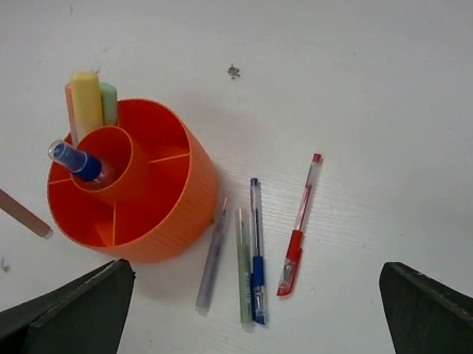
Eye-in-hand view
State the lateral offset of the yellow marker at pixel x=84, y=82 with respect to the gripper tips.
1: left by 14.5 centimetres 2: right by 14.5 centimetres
1
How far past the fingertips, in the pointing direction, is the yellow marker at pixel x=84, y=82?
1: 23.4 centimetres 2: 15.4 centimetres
1
